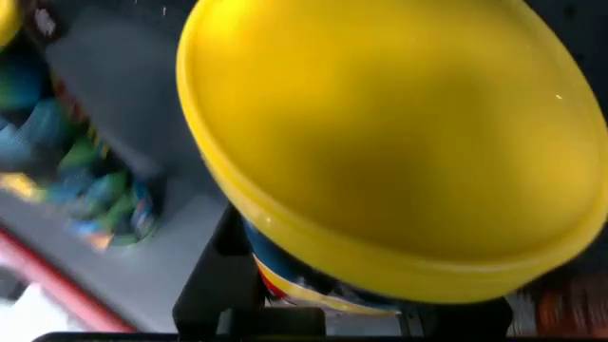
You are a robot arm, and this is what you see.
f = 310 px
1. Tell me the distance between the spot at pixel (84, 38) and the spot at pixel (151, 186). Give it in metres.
Roughly 0.303 metres.
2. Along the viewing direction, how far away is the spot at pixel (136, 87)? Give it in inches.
Roughly 16.9 inches.
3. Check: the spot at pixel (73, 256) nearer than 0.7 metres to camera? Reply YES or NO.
YES
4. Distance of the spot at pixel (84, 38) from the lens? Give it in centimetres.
Around 47.3 centimetres.
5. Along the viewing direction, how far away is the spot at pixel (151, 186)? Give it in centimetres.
Roughly 34.4 centimetres from the viewpoint.
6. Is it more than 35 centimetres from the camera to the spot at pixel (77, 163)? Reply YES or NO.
NO
